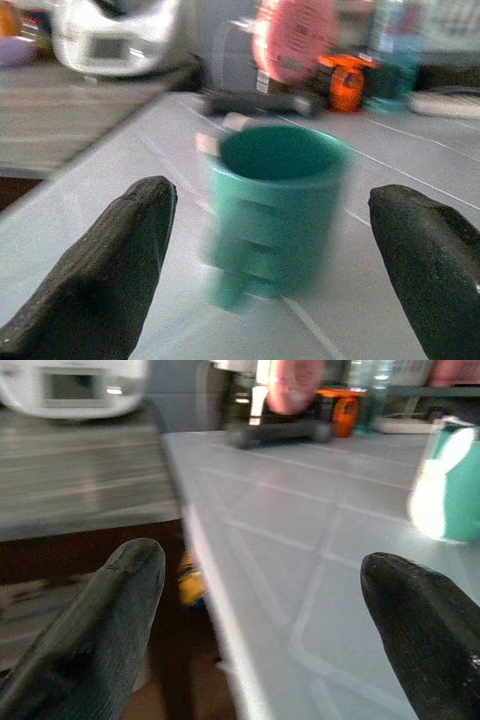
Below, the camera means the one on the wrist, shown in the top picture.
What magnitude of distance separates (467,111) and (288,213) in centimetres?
49.7

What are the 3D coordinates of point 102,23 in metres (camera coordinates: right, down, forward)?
(-0.319, -0.355, 0.706)

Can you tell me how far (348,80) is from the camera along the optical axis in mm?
478

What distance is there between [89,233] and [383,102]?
537mm

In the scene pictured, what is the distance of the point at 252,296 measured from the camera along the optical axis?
0.192m

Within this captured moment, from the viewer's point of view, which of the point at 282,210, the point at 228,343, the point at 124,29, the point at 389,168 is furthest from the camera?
the point at 124,29

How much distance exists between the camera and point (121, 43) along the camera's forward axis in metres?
0.687

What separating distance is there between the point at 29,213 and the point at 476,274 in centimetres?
31.7

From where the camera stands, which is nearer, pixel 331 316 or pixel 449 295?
pixel 449 295

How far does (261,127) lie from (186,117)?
0.318 m

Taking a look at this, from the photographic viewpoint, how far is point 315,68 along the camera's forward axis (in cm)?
52.9

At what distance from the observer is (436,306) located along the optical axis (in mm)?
67

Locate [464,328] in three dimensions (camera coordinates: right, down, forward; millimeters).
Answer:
(45, 30, 60)

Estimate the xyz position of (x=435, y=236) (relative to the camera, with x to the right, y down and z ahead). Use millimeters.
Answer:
(44, 14, 68)

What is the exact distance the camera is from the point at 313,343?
16.7 cm

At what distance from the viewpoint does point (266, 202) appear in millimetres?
142

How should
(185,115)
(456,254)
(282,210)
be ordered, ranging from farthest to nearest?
(185,115) → (282,210) → (456,254)

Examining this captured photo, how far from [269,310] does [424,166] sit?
0.883 ft

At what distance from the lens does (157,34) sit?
67.2cm

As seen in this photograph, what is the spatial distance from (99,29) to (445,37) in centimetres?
71.5

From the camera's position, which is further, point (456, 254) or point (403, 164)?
point (403, 164)

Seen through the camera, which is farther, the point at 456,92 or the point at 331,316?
the point at 456,92

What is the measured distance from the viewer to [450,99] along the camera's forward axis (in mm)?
507
